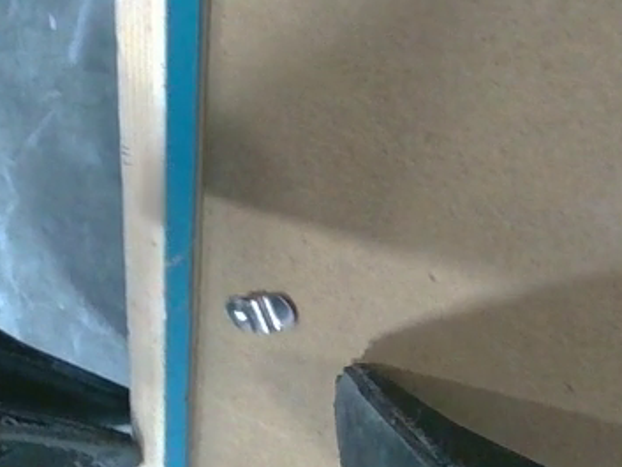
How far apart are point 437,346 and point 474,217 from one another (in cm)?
2.7

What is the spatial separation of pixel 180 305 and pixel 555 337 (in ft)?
0.286

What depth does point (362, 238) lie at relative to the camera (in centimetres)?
13.8

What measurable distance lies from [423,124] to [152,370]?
0.337 feet

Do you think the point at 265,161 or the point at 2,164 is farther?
the point at 2,164

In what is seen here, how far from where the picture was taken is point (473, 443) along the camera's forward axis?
0.100 meters

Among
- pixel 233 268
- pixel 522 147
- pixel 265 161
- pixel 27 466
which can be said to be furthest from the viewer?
pixel 27 466

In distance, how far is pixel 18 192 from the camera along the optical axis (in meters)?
0.245

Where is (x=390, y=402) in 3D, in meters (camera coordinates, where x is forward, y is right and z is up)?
(0.116, 0.012, -0.025)

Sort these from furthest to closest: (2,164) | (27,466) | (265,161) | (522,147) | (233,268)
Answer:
(2,164), (27,466), (233,268), (265,161), (522,147)

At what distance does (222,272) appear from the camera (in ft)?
0.554

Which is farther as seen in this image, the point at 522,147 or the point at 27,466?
the point at 27,466

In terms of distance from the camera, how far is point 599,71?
0.101m

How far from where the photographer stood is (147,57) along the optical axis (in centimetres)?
14.2

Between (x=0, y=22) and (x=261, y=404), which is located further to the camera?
(x=0, y=22)

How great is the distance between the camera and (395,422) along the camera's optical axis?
0.354 feet

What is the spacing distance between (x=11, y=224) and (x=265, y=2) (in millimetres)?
165

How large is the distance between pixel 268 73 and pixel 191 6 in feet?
0.060

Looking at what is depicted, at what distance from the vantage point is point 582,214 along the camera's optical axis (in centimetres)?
11.0

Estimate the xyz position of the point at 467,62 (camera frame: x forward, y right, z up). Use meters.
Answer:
(0.112, 0.021, 0.024)

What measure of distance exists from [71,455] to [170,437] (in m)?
0.029

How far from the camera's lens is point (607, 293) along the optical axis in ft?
0.369

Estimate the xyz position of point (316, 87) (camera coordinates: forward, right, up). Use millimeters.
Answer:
(131, 0, 24)
